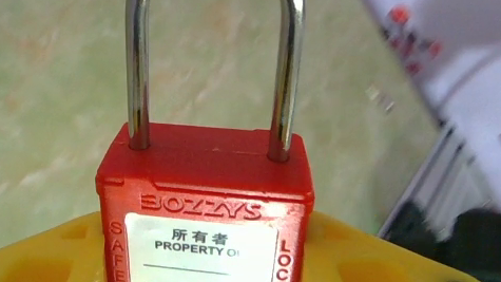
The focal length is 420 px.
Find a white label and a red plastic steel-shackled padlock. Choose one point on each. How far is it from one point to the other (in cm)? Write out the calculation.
White label: pixel (200, 276), depth ≈ 7.8 cm
Red plastic steel-shackled padlock: pixel (208, 207), depth ≈ 7.2 cm
Difference in the image plane ≈ 1.5 cm
Depth difference = 7.8 − 7.2 = 0.6 cm
Total distance = √(difference in the image plane² + depth difference²) = √(1.5² + 0.6²) = 1.6 cm
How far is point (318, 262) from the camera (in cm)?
6.9
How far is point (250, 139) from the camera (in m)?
0.083
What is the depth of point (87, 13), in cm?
37.3
